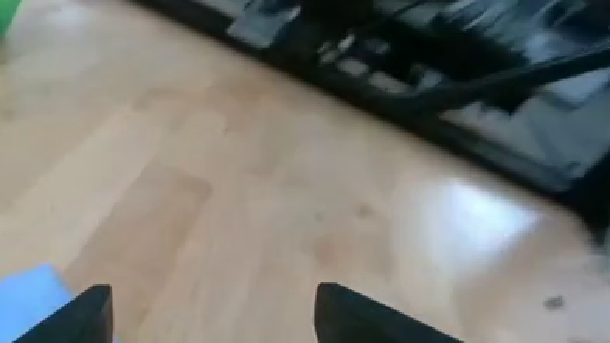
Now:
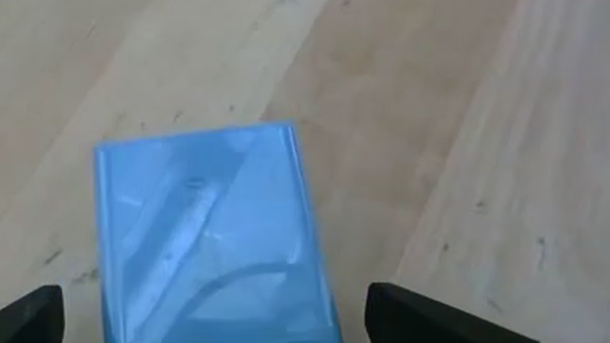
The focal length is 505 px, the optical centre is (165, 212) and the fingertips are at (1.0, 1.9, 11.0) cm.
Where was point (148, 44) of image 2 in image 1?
out of view
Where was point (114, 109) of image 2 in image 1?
out of view
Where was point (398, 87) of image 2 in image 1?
[132, 270]
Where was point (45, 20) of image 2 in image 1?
out of view
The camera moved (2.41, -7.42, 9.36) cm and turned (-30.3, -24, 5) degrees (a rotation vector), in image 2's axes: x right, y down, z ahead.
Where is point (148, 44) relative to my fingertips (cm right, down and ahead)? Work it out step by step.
Same point in image 1: out of view, so can't triangulate
Estimated depth ~ 14.3 cm
Right of the camera = (x - centre x) * depth / focal length = (148 - 165) * 14.3 / 505 = -0.5 cm
Down from the camera = (y - centre y) * depth / focal length = (44 - 212) * 14.3 / 505 = -4.8 cm
From the fingertips = (right, down, depth) - fingertips = (-0.5, -4.8, 14.3) - (1.0, 1.9, 11.0) = (-1.5, -6.7, 3.3) cm
Between the fingers? no
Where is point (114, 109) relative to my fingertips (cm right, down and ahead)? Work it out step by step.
Same point in image 1: out of view, so can't triangulate
Estimated depth ~ 13.7 cm
Right of the camera = (x - centre x) * depth / focal length = (114 - 165) * 13.7 / 505 = -1.4 cm
Down from the camera = (y - centre y) * depth / focal length = (109 - 212) * 13.7 / 505 = -2.8 cm
From the fingertips = (right, down, depth) - fingertips = (-1.4, -2.8, 13.7) - (1.0, 1.9, 11.0) = (-2.4, -4.7, 2.7) cm
Between the fingers? no
